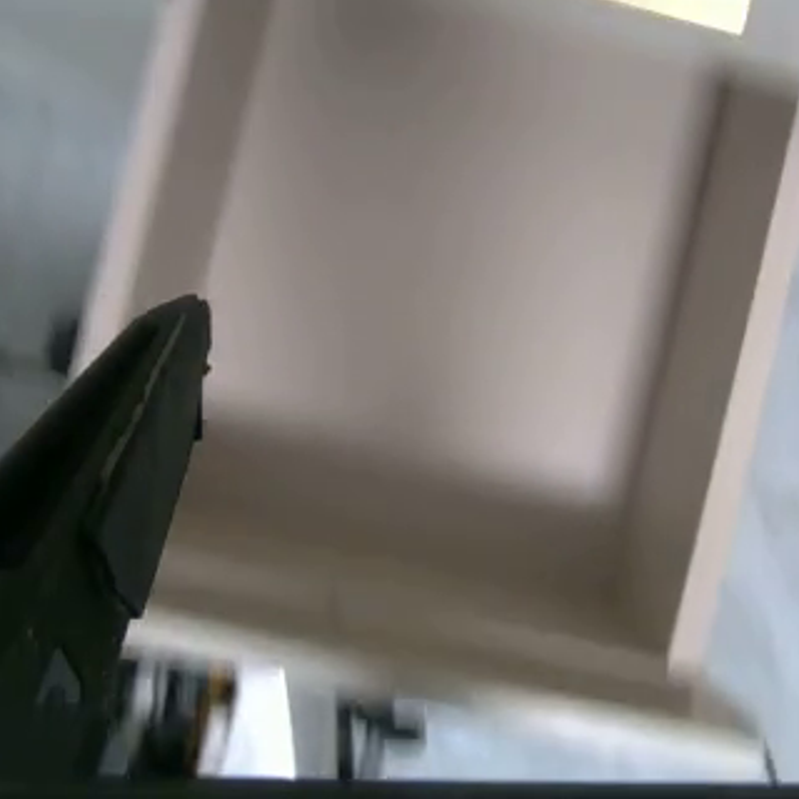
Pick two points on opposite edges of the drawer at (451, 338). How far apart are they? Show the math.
Physical size ≈ 36.4 cm
Opposite edges: (101, 262), (760, 406)
Apparent size = sqrt((760 - 101)^2 + (406 - 262)^2) = 675 px
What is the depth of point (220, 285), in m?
0.56
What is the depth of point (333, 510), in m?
0.56
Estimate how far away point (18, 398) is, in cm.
68.9
